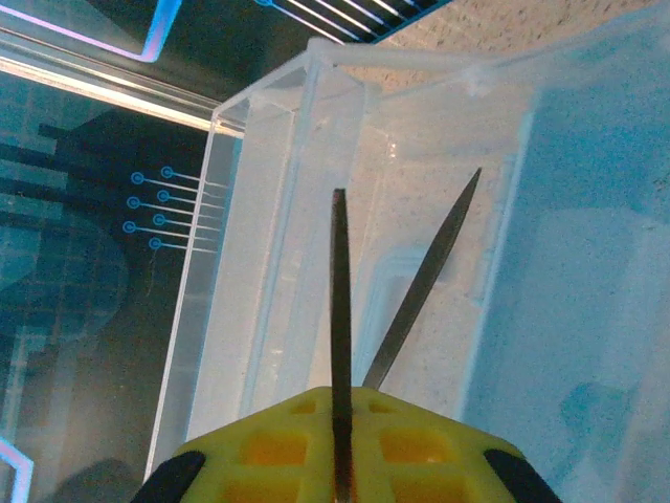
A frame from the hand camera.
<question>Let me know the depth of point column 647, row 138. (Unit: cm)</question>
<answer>15.5 cm</answer>
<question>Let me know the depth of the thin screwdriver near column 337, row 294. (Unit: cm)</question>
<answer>7.4 cm</answer>
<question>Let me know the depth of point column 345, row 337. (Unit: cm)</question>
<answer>7.3 cm</answer>
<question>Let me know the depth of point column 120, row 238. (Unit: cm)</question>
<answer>59.8 cm</answer>
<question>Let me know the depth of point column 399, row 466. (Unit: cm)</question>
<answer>5.9 cm</answer>
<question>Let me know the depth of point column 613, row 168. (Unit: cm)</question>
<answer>16.4 cm</answer>
